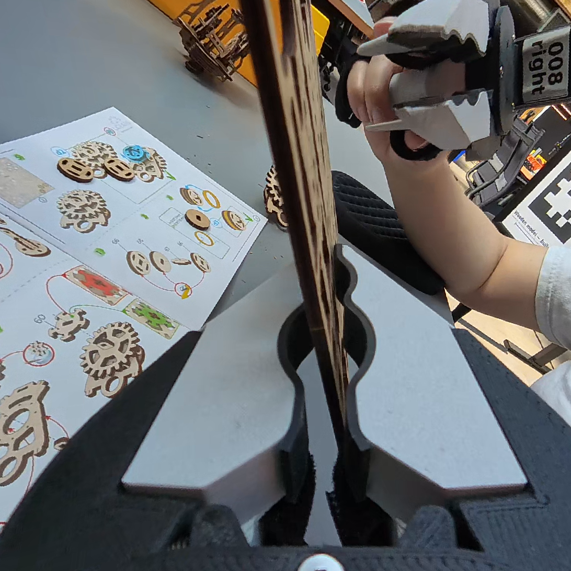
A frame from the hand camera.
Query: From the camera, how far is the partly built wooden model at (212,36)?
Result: About 45.2 centimetres.
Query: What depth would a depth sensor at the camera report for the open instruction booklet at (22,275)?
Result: About 19.0 centimetres.
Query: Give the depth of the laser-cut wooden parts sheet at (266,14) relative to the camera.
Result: About 4.9 centimetres.
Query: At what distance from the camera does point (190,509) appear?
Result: About 6.4 centimetres.
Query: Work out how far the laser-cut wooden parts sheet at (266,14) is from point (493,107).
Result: About 24.3 centimetres.
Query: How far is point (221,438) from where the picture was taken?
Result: About 7.3 centimetres.
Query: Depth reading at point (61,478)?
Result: About 7.0 centimetres.
